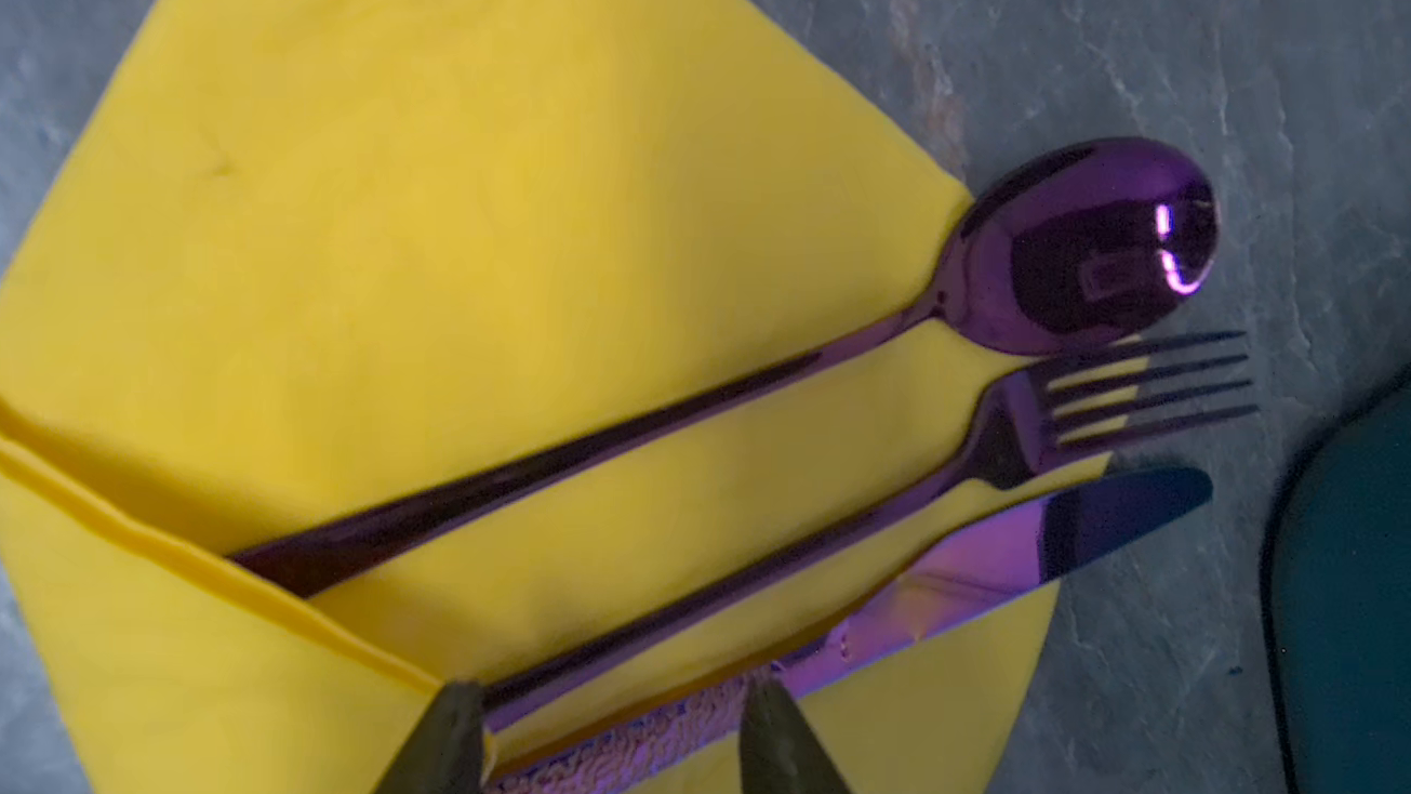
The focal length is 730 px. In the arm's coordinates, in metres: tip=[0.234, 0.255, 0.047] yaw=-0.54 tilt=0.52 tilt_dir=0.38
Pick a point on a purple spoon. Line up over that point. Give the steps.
Purple spoon: at (1088, 247)
Going straight down, the gripper lands at: (537, 605)
Gap right in the image ≈ 0.101 m
Gap up in the image ≈ 0.058 m
Image right, in the arm's axes = (cos(yaw), sin(yaw)) = (cos(-0.54), sin(-0.54)) = (0.858, -0.514)
Image up, in the arm's axes = (-sin(yaw), cos(yaw)) = (0.514, 0.858)
Move = gap right × image right + gap up × image up = 0.101 × (0.858, -0.514) + 0.058 × (0.514, 0.858) = (0.116, -0.002) m
Target = tip + move = (0.234, 0.255) + (0.116, -0.002) = (0.350, 0.253) m
Distance to move = √(0.116² + (-0.002)²) = 0.116 m
Lined up already (within 0.02 m)? 0.116 ≥ 0.02, so no
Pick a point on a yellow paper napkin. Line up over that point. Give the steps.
Yellow paper napkin: at (437, 166)
Going straight down, the gripper lands at: (537, 605)
Gap right in the image ≈ -0.016 m
Gap up in the image ≈ 0.070 m
Image right, in the arm's axes = (cos(yaw), sin(yaw)) = (cos(-0.54), sin(-0.54)) = (0.858, -0.514)
Image up, in the arm's axes = (-sin(yaw), cos(yaw)) = (0.514, 0.858)
Move = gap right × image right + gap up × image up = -0.016 × (0.858, -0.514) + 0.070 × (0.514, 0.858) = (0.022, 0.068) m
Target = tip + move = (0.234, 0.255) + (0.022, 0.068) = (0.256, 0.323) m
Distance to move = √(0.022² + 0.068²) = 0.071 m
Lined up already (within 0.02 m)? 0.071 ≥ 0.02, so no
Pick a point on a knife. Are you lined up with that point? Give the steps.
Knife: at (1053, 539)
Going straight down, the gripper lands at: (537, 605)
Gap right in the image ≈ 0.117 m
Gap up in the image ≈ -0.002 m
Image right, in the arm's axes = (cos(yaw), sin(yaw)) = (cos(-0.54), sin(-0.54)) = (0.858, -0.514)
Image up, in the arm's axes = (-sin(yaw), cos(yaw)) = (0.514, 0.858)
Move = gap right × image right + gap up × image up = 0.117 × (0.858, -0.514) + (-0.002) × (0.514, 0.858) = (0.099, -0.062) m
Target = tip + move = (0.234, 0.255) + (0.099, -0.062) = (0.333, 0.193) m
Distance to move = √(0.099² + (-0.062)²) = 0.117 m
Lined up (within 0.02 m)? 0.117 ≥ 0.02, so no
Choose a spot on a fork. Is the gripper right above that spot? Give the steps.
Fork: at (1019, 428)
Going straight down, the gripper lands at: (537, 605)
Gap right in the image ≈ 0.106 m
Gap up in the image ≈ 0.022 m
Image right, in the arm's axes = (cos(yaw), sin(yaw)) = (cos(-0.54), sin(-0.54)) = (0.858, -0.514)
Image up, in the arm's axes = (-sin(yaw), cos(yaw)) = (0.514, 0.858)
Move = gap right × image right + gap up × image up = 0.106 × (0.858, -0.514) + 0.022 × (0.514, 0.858) = (0.102, -0.036) m
Target = tip + move = (0.234, 0.255) + (0.102, -0.036) = (0.336, 0.219) m
Distance to move = √(0.102² + (-0.036)²) = 0.108 m
Lined up (within 0.02 m)? 0.108 ≥ 0.02, so no
